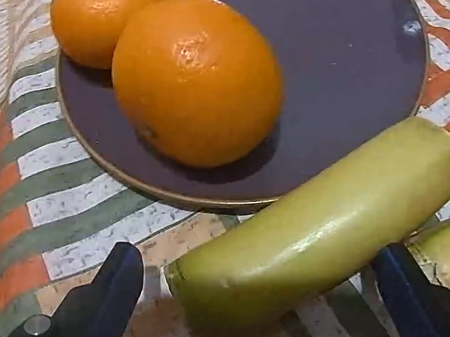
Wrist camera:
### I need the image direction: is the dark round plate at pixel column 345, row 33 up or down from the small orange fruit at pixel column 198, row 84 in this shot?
Up

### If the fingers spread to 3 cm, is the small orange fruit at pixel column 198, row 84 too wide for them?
Yes

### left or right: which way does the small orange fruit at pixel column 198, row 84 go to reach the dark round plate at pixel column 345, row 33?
Right

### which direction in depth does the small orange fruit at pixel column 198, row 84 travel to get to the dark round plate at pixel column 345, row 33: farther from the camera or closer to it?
Farther

